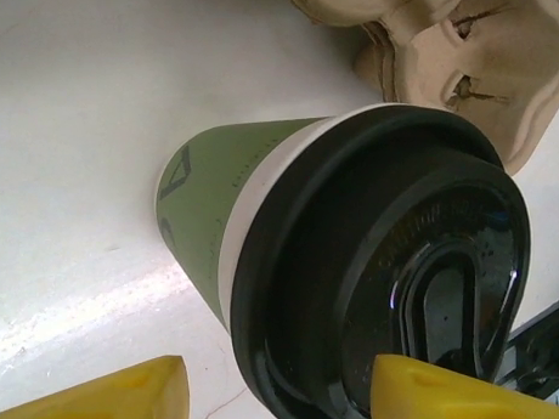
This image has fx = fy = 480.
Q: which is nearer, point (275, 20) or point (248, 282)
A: point (248, 282)
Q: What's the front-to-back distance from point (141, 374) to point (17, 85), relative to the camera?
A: 3.4 inches
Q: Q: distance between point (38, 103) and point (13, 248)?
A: 2.2 inches
